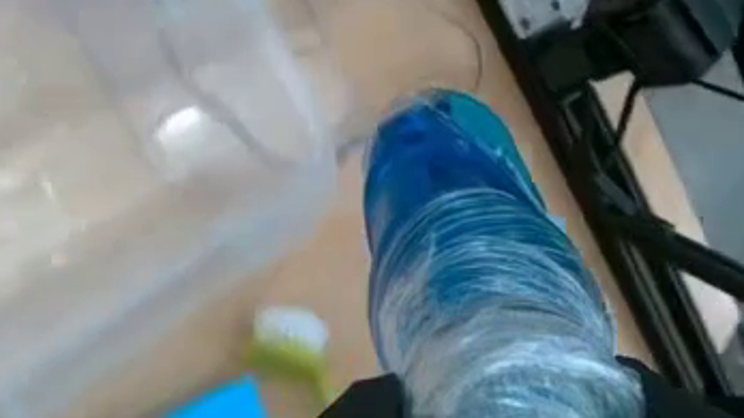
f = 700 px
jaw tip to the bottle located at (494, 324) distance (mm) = 19
